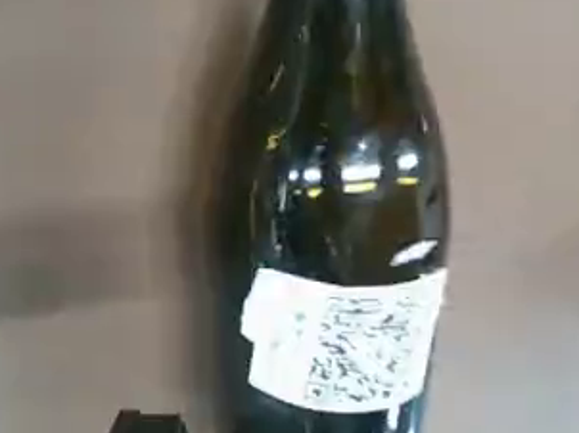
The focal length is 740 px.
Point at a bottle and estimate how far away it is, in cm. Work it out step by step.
Pixel: (334, 215)
Endpoints: (231, 128), (438, 128)
Apparent span = 438 − 231 = 207 px
Actual span ≈ 6.7 cm
Depth = focal length × actual span / apparent span = 740 × 6.7 / 207 = 24.0 cm
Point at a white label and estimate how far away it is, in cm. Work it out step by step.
Pixel: (338, 349)
Endpoints: (249, 340), (430, 342)
Apparent span = √((430 − 249)² + (342 − 340)²) = 181 px
Actual span ≈ 6.2 cm
Depth = focal length × actual span / apparent span = 740 × 6.2 / 181 = 25.3 cm
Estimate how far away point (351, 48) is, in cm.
22.3
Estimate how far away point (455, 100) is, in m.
0.33
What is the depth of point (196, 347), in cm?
32.0
